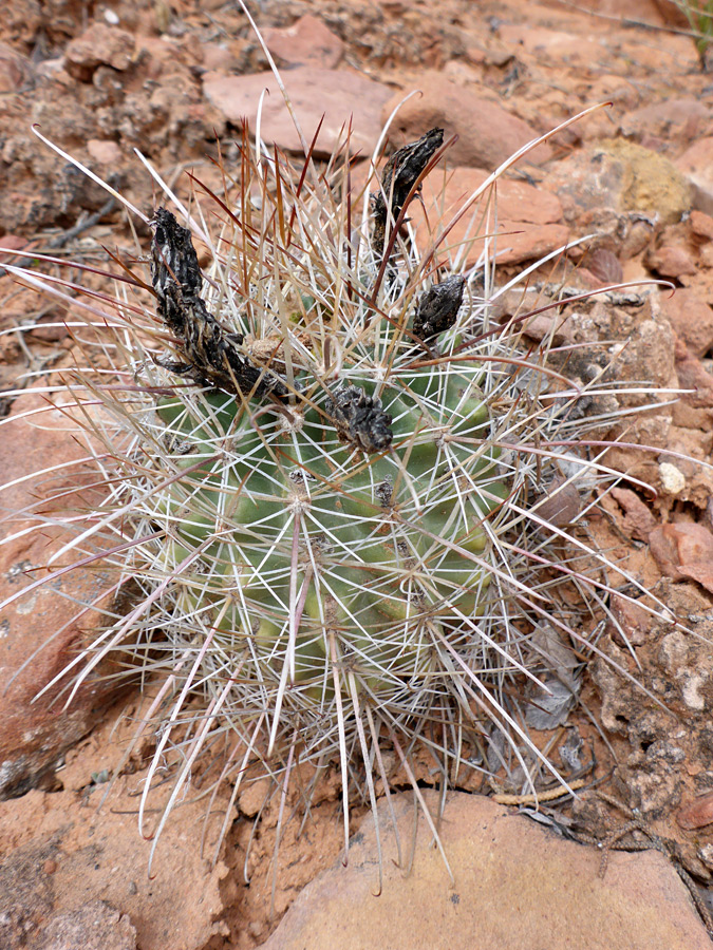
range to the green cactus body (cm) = 17
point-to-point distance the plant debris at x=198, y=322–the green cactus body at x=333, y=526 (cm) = 5
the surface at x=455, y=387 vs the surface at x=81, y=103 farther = surface at x=81, y=103
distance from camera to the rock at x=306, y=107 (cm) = 33
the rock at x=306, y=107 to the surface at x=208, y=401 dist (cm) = 19
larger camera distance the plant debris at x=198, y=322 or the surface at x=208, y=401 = surface at x=208, y=401
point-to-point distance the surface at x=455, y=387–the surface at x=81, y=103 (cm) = 24
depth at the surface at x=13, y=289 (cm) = 29
